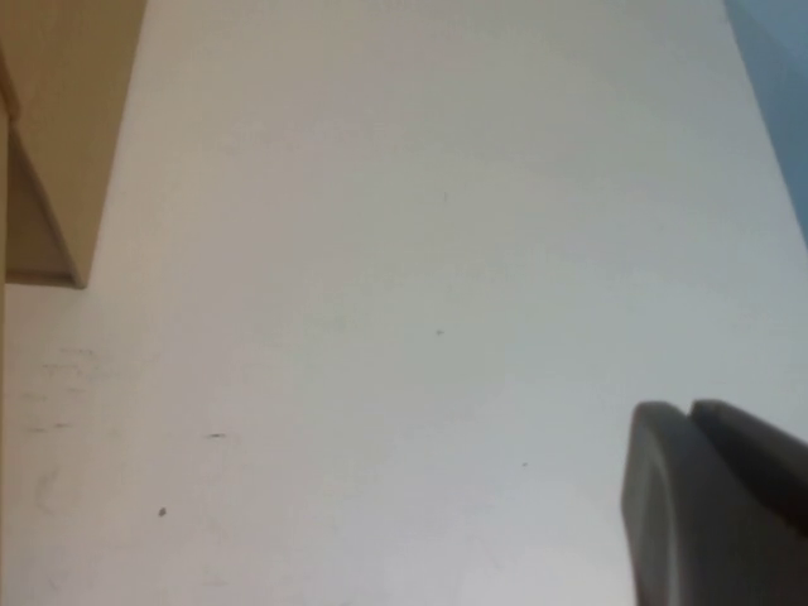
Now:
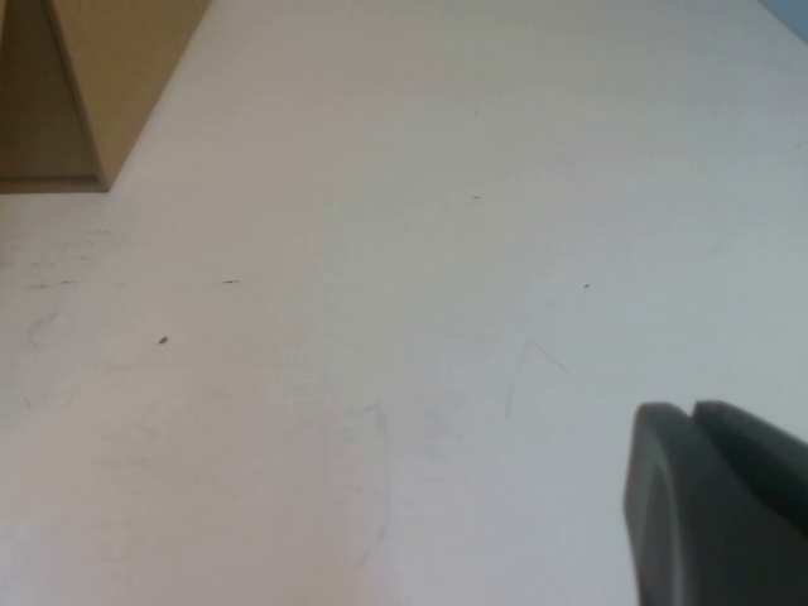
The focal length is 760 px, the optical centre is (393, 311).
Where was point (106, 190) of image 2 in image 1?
[81, 287]
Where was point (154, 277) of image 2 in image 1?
[145, 423]
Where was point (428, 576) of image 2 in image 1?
out of view
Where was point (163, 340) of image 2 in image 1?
[162, 511]
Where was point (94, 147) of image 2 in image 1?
[72, 260]
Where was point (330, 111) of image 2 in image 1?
[302, 171]
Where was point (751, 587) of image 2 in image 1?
on the gripper
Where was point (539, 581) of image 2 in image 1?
out of view
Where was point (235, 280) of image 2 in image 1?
[221, 432]
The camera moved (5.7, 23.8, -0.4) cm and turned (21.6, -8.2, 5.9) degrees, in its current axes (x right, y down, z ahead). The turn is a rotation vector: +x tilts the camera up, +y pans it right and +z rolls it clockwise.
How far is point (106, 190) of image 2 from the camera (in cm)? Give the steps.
Same point in image 1: (81, 287)
Lens distortion: small
With the camera's turn undone = (81, 287) rotated by (-21.6, 8.2, -5.9) degrees = (201, 607)
Parallax in y = 607 - 190 = 417 px
Pixels from centre = 607 - 311 = 296 px
Depth = (focal length * move down - pixels from centre * move ahead) / parallax = (760 * 23.8 - 296 * (-0.4)) / 417 = (18088 - (-118.4)) / 417 = 18206.4 / 417 = 43.7 cm
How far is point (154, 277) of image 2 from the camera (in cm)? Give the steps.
Same point in image 1: (145, 423)
Lens distortion: small
With the camera's turn undone = (145, 423) rotated by (-21.6, 8.2, -5.9) degrees = (265, 762)
Parallax in y = 762 - 277 = 485 px
Pixels from centre = 762 - 311 = 451 px
Depth = (focal length * move down - pixels from centre * move ahead) / parallax = (760 * 23.8 - 451 * (-0.4)) / 485 = (18088 - (-180.4)) / 485 = 18268.4 / 485 = 37.7 cm
